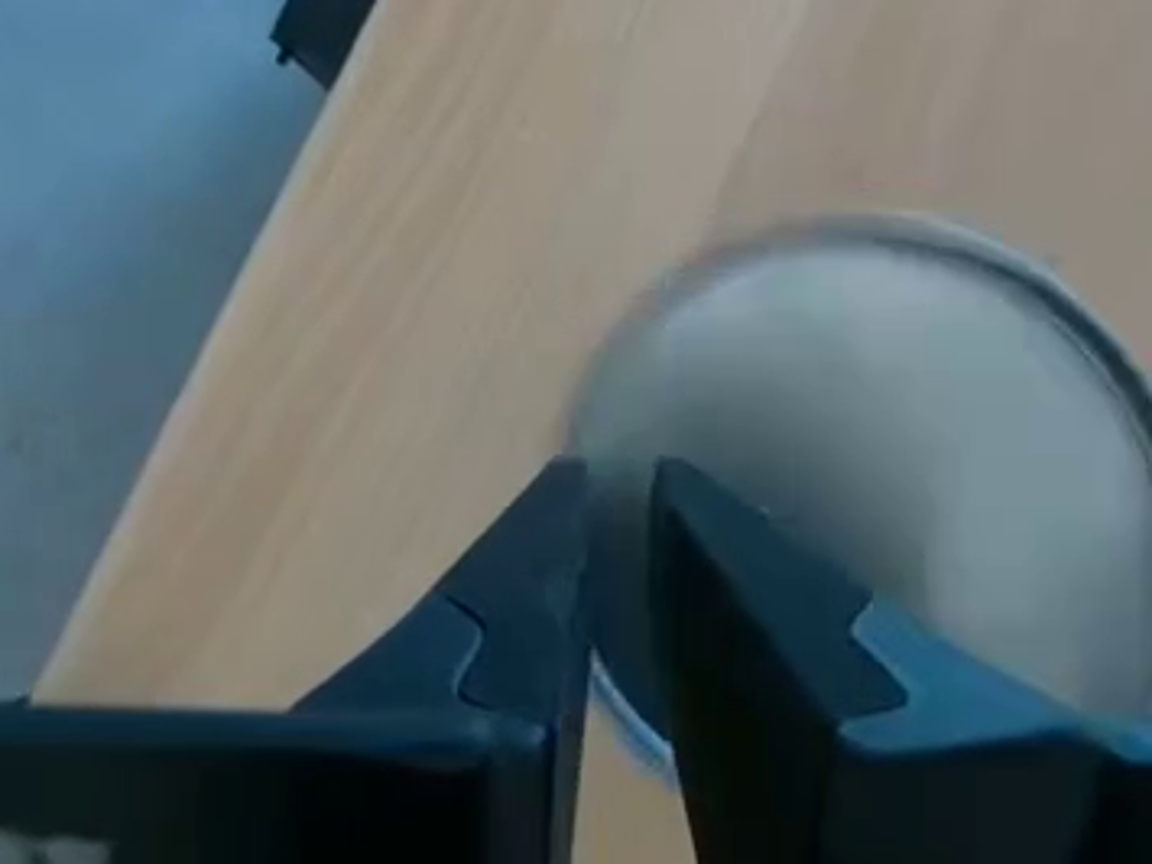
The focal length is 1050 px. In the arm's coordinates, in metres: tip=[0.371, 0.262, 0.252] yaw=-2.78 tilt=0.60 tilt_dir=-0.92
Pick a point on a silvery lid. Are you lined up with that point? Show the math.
Silvery lid: pixel (884, 459)
Where the gripper would land if it went straight down: (674, 534)
Offset right in the image ~ 0.028 m
Offset up in the image ~ 0.004 m
Image right, in the arm's axes = (cos(yaw), sin(yaw)) = (cos(-2.78), sin(-2.78)) = (-0.935, -0.354)
Image up, in the arm's axes = (-sin(yaw), cos(yaw)) = (0.354, -0.935)
Move = offset right * image right + offset up * image up = 0.028 * (-0.935, -0.354) + 0.004 * (0.354, -0.935) = (-0.025, -0.014) m
New position = tip + move = (0.371, 0.262) + (-0.025, -0.014) = (0.346, 0.248) m
Distance to move = sqrt((-0.025)**2 + (-0.014)**2) = 0.029 m
Lined up (within 0.02 m)? 0.029 >= 0.02, so no
